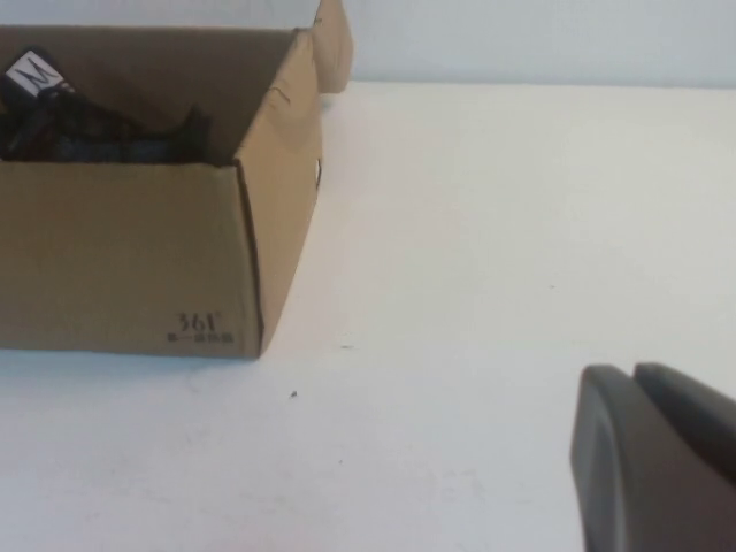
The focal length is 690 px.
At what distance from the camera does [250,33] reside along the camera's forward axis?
50.6cm

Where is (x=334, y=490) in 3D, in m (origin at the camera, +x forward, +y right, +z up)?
(0.323, -0.011, -0.096)

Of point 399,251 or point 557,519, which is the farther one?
point 399,251

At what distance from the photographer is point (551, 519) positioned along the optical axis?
312 mm

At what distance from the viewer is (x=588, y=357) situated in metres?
0.40

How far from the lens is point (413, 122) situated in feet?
2.20

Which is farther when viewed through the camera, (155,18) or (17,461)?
(155,18)

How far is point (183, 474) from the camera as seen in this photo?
330 mm

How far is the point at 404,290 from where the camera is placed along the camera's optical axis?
451 mm

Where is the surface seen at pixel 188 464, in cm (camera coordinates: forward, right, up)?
(33.5, -8.2, -8.7)

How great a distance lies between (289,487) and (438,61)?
1.897ft

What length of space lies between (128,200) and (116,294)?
63 mm

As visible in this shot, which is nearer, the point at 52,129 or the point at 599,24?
the point at 52,129

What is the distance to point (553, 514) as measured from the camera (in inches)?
12.38

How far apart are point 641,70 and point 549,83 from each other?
0.10 meters

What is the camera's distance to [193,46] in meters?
0.51

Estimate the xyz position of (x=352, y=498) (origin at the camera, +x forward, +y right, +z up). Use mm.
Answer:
(320, -3, -99)

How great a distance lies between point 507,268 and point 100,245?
261 millimetres

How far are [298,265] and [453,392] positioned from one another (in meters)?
0.15

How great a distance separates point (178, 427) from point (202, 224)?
10.4cm

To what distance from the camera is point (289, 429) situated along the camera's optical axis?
353 mm

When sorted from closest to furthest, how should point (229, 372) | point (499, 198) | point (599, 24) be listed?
point (229, 372) → point (499, 198) → point (599, 24)

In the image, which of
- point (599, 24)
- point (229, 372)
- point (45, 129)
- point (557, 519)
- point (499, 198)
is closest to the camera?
point (557, 519)
